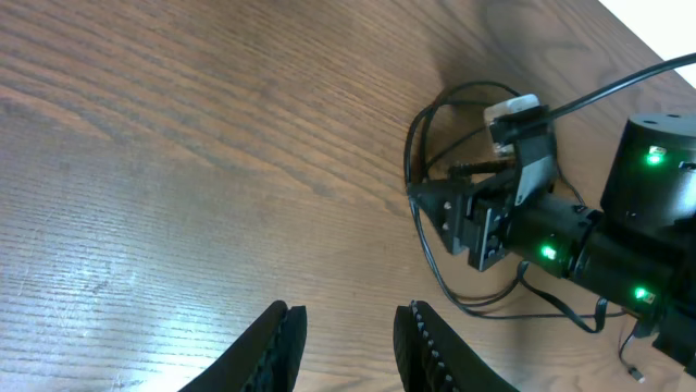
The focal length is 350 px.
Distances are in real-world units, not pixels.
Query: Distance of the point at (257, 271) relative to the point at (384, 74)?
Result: 0.222 meters.
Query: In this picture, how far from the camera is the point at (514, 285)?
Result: 0.471 meters.
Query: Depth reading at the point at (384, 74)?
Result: 0.346 meters.
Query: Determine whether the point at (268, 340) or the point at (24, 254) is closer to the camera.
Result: The point at (268, 340).
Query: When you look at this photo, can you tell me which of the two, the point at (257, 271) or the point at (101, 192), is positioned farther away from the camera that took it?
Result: The point at (257, 271).
